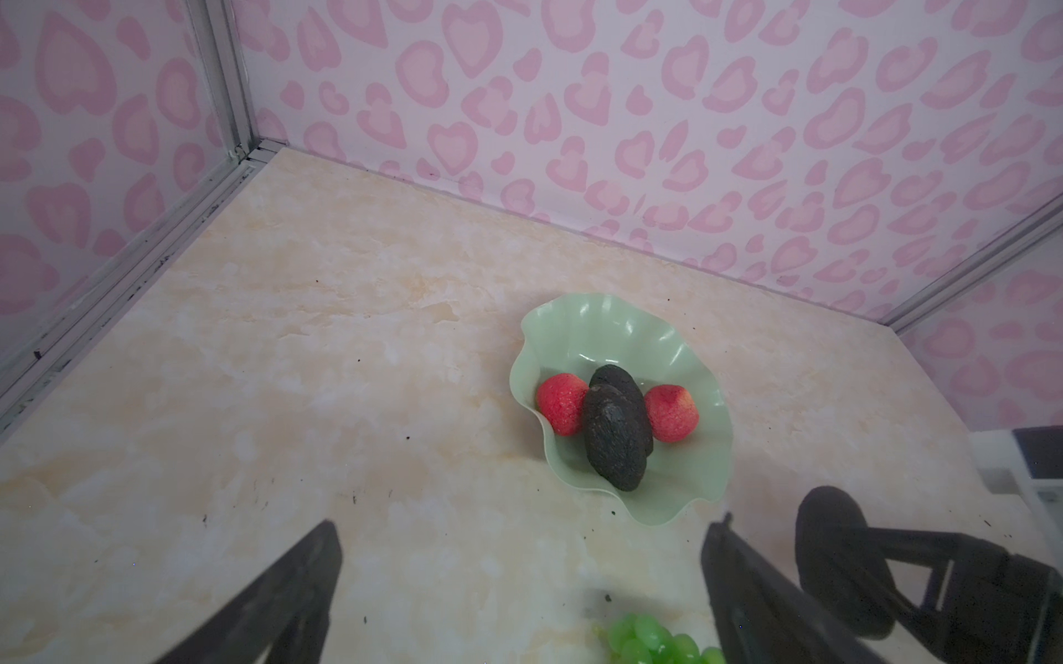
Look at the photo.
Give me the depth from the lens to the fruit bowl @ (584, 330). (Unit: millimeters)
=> 424 millimeters
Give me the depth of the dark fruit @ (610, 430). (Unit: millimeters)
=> 303 millimeters
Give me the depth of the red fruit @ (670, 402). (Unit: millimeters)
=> 362 millimeters
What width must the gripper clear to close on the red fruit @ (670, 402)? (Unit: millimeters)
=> 46 millimeters
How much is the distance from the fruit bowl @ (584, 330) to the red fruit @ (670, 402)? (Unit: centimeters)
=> 11.5 centimeters
